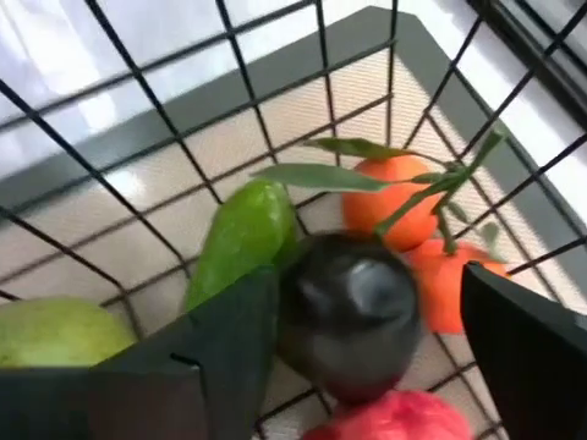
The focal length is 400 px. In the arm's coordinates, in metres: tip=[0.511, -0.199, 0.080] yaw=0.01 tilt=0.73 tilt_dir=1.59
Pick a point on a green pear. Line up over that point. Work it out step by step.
Green pear: pixel (36, 336)
Spot straight below the gripper: (376, 290)
Error right in the image ≈ -0.097 m
Error up in the image ≈ -0.014 m
Image right, in the arm's axes = (cos(yaw), sin(yaw)) = (cos(0.01), sin(0.01)) = (1.000, 0.010)
Image up, in the arm's axes = (-sin(yaw), cos(yaw)) = (-0.010, 1.000)
Move = error right · image right + error up · image up = -0.097 · (1.000, 0.010) + (-0.014) · (-0.010, 1.000) = (-0.097, -0.015) m
New position = tip + move = (0.511, -0.199) + (-0.097, -0.015) = (0.414, -0.214) m
Distance to move = √((-0.097)² + (-0.015)²) = 0.098 m
Already lined up (within 0.02 m)? 0.098 ≥ 0.02, so no
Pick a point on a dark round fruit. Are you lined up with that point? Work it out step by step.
Dark round fruit: pixel (349, 311)
Spot straight below the gripper: (376, 290)
Error right in the image ≈ -0.008 m
Error up in the image ≈ -0.006 m
Image right, in the arm's axes = (cos(yaw), sin(yaw)) = (cos(0.01), sin(0.01)) = (1.000, 0.010)
Image up, in the arm's axes = (-sin(yaw), cos(yaw)) = (-0.010, 1.000)
Move = error right · image right + error up · image up = -0.008 · (1.000, 0.010) + (-0.006) · (-0.010, 1.000) = (-0.008, -0.006) m
New position = tip + move = (0.511, -0.199) + (-0.008, -0.006) = (0.503, -0.205) m
Distance to move = √((-0.008)² + (-0.006)²) = 0.010 m
Lined up (within 0.02 m)? 0.010 < 0.02, so yes
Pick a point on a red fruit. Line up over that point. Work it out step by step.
Red fruit: pixel (372, 414)
Spot straight below the gripper: (376, 290)
Error right in the image ≈ -0.001 m
Error up in the image ≈ -0.035 m
Image right, in the arm's axes = (cos(yaw), sin(yaw)) = (cos(0.01), sin(0.01)) = (1.000, 0.010)
Image up, in the arm's axes = (-sin(yaw), cos(yaw)) = (-0.010, 1.000)
Move = error right · image right + error up · image up = -0.001 · (1.000, 0.010) + (-0.035) · (-0.010, 1.000) = (-0.001, -0.035) m
New position = tip + move = (0.511, -0.199) + (-0.001, -0.035) = (0.510, -0.234) m
Distance to move = √((-0.001)² + (-0.035)²) = 0.035 m
Already lined up (within 0.02 m)? 0.035 ≥ 0.02, so no
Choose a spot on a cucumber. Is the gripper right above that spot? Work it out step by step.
Cucumber: pixel (245, 238)
Spot straight below the gripper: (376, 290)
Error right in the image ≈ -0.048 m
Error up in the image ≈ 0.024 m
Image right, in the arm's axes = (cos(yaw), sin(yaw)) = (cos(0.01), sin(0.01)) = (1.000, 0.010)
Image up, in the arm's axes = (-sin(yaw), cos(yaw)) = (-0.010, 1.000)
Move = error right · image right + error up · image up = -0.048 · (1.000, 0.010) + 0.024 · (-0.010, 1.000) = (-0.048, 0.024) m
New position = tip + move = (0.511, -0.199) + (-0.048, 0.024) = (0.463, -0.175) m
Distance to move = √((-0.048)² + 0.024²) = 0.054 m
Lined up (within 0.02 m)? 0.054 ≥ 0.02, so no
